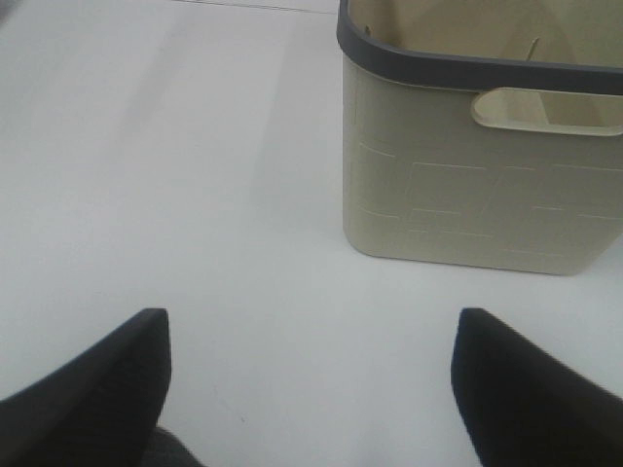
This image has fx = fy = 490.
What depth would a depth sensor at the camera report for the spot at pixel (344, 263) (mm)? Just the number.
410
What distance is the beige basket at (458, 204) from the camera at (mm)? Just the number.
339
